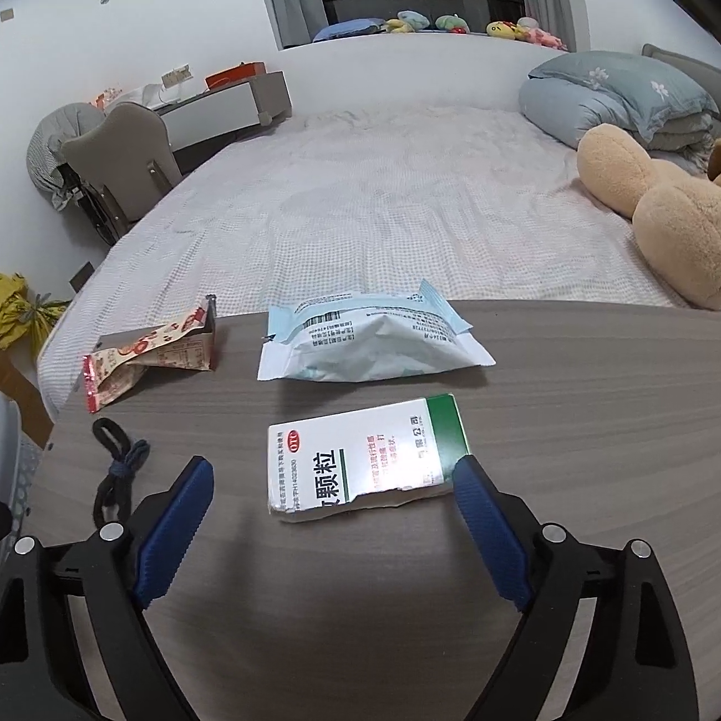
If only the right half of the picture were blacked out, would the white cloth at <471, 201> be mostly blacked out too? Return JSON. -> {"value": "yes"}
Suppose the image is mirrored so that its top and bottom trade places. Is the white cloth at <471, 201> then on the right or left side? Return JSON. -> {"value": "right"}
